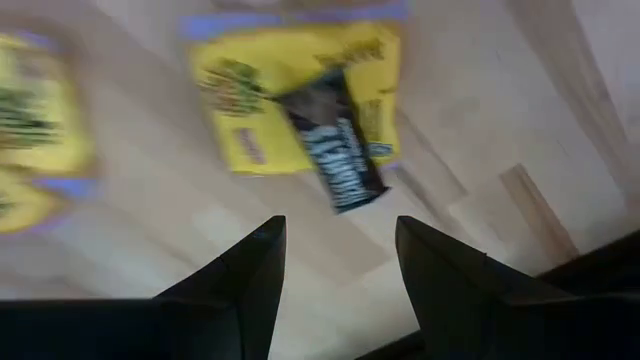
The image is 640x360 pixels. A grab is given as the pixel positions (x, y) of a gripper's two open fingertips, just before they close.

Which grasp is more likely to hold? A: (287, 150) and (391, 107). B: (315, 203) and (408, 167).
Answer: B

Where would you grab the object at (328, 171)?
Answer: [[273, 164], [411, 183]]

